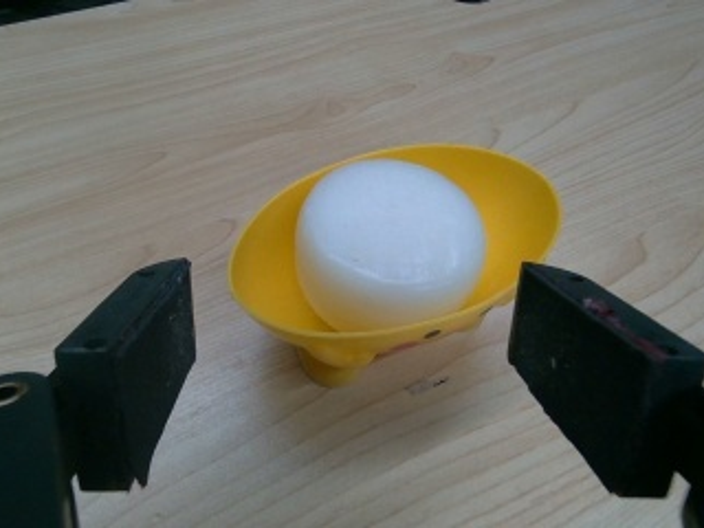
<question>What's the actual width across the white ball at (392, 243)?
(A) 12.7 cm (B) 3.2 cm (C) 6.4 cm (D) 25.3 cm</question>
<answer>(C) 6.4 cm</answer>
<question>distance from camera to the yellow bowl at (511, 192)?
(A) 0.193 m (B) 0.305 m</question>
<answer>(A) 0.193 m</answer>
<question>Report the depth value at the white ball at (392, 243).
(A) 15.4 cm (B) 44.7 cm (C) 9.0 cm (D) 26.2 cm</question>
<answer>(A) 15.4 cm</answer>
